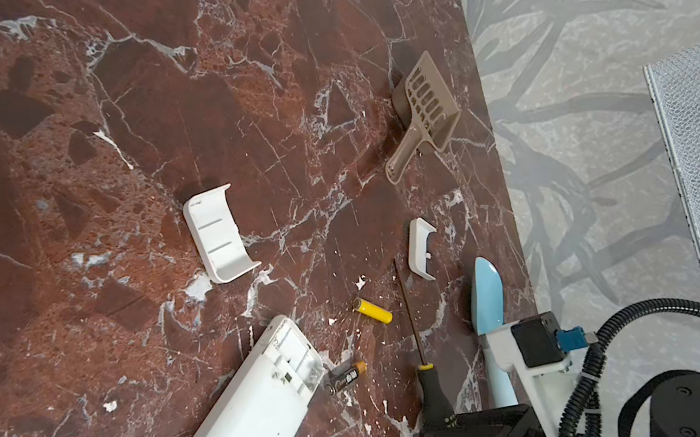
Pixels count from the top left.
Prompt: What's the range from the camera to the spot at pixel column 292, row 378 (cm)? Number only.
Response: 26.4

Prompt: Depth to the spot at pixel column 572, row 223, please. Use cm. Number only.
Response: 69.0

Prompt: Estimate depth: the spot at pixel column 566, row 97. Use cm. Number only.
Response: 68.4

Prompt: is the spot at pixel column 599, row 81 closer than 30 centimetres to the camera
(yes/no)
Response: No.

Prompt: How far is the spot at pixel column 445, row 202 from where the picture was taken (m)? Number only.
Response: 0.520

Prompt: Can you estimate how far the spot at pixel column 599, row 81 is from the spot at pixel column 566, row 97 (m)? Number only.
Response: 0.043

